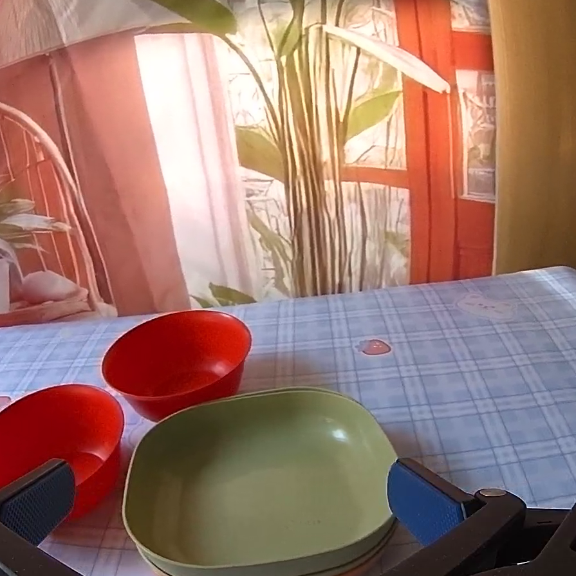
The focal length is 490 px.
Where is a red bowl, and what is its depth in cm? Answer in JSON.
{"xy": [174, 362], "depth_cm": 41.3}
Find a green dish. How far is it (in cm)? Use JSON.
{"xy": [252, 487], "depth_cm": 30.2}
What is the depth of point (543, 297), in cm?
43.3
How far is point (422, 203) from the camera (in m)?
0.50
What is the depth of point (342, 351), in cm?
41.9
